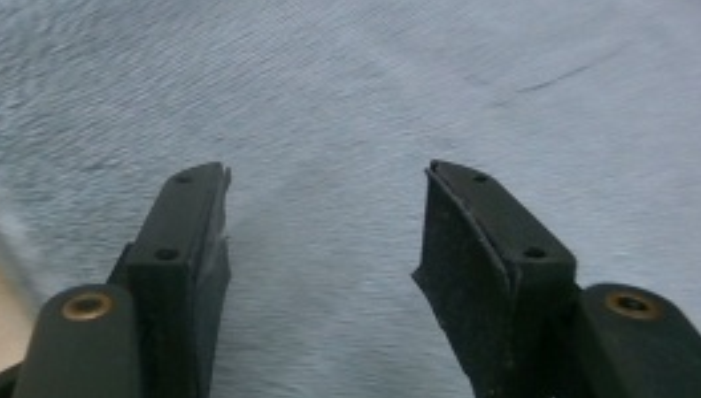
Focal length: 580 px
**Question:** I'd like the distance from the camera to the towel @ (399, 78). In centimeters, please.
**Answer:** ~18.1 cm

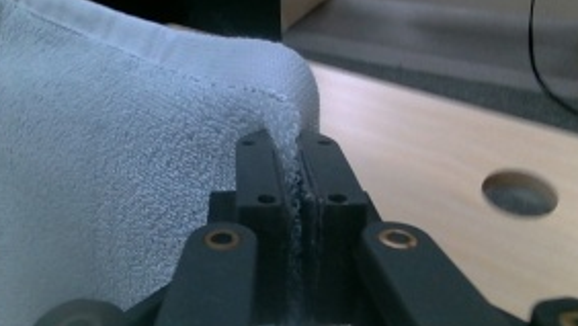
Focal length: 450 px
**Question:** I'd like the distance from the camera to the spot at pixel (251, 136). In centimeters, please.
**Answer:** ~11.6 cm

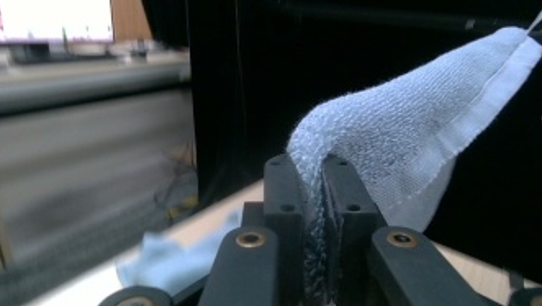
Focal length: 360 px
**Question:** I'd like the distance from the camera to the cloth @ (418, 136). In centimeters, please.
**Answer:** ~15.2 cm

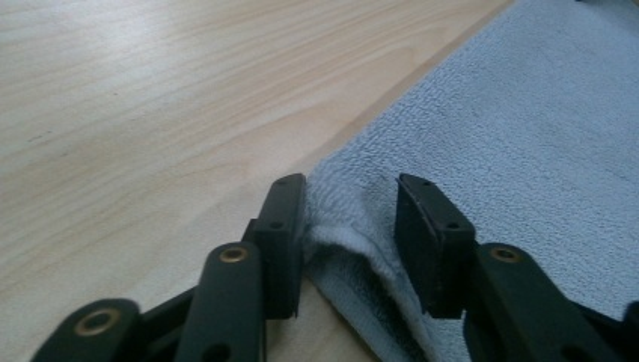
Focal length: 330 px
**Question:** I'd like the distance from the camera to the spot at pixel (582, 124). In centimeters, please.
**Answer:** ~17.9 cm

